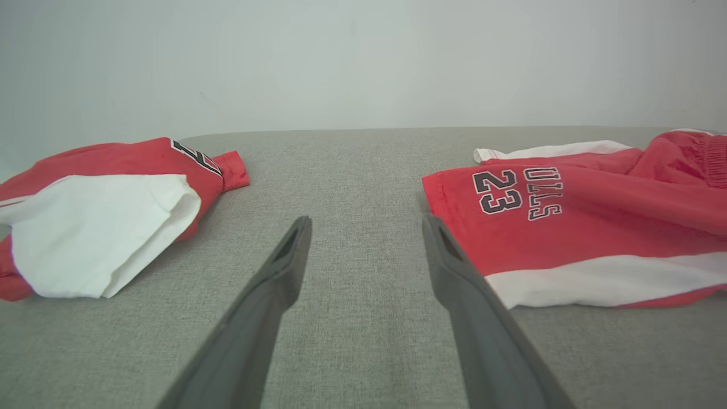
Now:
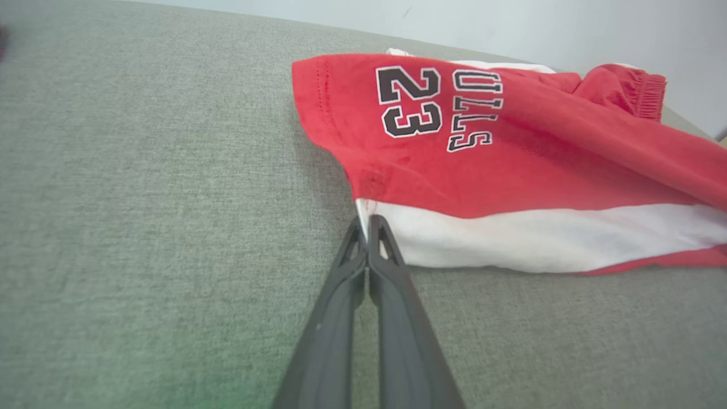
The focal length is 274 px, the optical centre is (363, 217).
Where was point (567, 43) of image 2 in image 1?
[639, 99]
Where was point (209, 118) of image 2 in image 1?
[375, 213]
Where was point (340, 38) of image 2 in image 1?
[436, 141]
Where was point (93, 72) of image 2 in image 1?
[303, 188]
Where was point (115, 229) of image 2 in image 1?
[346, 279]
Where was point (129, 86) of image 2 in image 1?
[325, 196]
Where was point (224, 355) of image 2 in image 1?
[417, 348]
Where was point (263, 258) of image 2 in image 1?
[426, 296]
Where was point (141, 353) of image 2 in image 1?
[375, 344]
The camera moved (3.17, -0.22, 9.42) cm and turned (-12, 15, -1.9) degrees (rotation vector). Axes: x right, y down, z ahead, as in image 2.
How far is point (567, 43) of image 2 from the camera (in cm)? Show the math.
In image 1: (639, 99)
Lens distortion: too large to triangulate
Depth by eye ≈ 57.4 cm
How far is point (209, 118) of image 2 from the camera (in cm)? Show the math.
In image 1: (375, 213)
Lens distortion: small
Without the rotation = (375, 213) rotated by (12, -15, 1.9) degrees = (303, 153)
Parallax in x = 303 - 209 = 94 px
Pixels from centre = 303 - 363 = -60 px
Depth = (focal length × move right - pixels from centre × move ahead) / parallax = (274 × 3.17 - (-60) × 9.42) / 94 = (868.58 - (-565.2)) / 94 = 1433.78 / 94 = 15.3 cm
